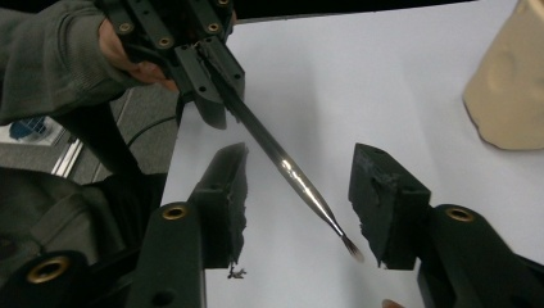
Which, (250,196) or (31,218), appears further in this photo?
(31,218)

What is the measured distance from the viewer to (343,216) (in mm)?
243

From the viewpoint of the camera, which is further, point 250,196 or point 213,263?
point 250,196

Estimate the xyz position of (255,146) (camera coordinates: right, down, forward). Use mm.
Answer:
(-16, -7, 295)

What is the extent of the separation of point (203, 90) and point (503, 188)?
259mm

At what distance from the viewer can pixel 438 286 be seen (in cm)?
6.0

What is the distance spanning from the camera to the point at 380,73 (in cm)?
32.7

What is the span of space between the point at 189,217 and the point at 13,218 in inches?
14.01

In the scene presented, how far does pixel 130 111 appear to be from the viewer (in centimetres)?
131.1

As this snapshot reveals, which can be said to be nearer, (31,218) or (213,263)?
(213,263)

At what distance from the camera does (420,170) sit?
256 millimetres

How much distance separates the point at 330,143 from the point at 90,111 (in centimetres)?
34.6

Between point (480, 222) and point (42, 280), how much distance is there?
94 mm

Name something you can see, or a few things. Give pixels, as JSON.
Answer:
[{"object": "brush", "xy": [291, 173]}]

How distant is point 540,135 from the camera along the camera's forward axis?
0.743 feet

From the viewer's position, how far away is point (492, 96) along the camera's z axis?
0.779 ft

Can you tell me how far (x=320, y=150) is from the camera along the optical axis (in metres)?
0.28

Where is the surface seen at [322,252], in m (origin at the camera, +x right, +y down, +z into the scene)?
(0.042, 0.081, 0.229)
